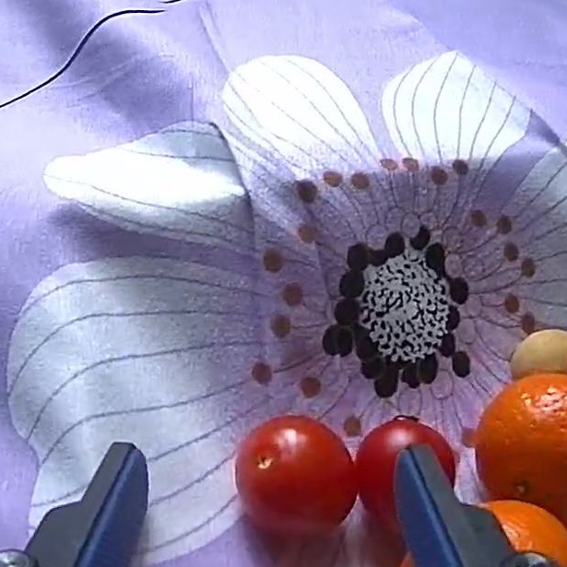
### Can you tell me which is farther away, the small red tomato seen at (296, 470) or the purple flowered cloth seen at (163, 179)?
The purple flowered cloth.

